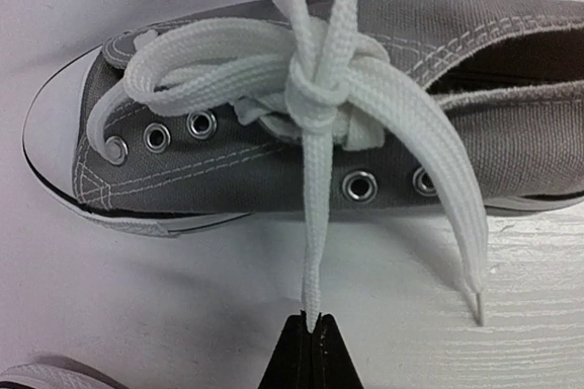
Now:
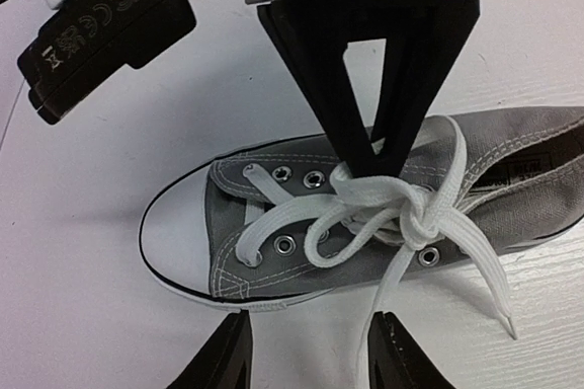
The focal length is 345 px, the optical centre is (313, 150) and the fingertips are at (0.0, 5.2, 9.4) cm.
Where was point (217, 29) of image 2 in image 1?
out of view
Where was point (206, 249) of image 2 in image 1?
[75, 137]
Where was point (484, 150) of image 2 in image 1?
[474, 22]
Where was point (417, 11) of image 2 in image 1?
out of view
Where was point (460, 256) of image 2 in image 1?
[416, 197]
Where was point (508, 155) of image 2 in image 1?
[515, 37]
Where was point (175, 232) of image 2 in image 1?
[52, 115]
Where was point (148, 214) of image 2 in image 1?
[37, 98]
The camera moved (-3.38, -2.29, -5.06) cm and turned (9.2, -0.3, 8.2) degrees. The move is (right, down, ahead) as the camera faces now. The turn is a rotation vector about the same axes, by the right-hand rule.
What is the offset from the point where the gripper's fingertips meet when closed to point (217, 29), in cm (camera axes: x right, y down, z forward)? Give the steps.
Same point in image 1: out of view, so can't triangulate
Depth by eye: about 27.9 cm
Right of the camera: about -8.4 cm
Down from the camera: about -10.5 cm
Offset = (right, down, depth) - fingertips = (-8.4, -10.5, 27.9) - (0.0, 5.2, 9.4) = (-8.4, -15.7, 18.5) cm
Between the fingers? no
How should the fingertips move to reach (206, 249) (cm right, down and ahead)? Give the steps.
Same point in image 1: (75, 137)
Lens distortion: too large to triangulate
Depth by eye: about 15.4 cm
Right of the camera: about -5.1 cm
Down from the camera: about 4.7 cm
Offset = (right, down, depth) - fingertips = (-5.1, 4.7, 15.4) - (0.0, 5.2, 9.4) = (-5.1, -0.5, 6.0) cm
Between the fingers? no
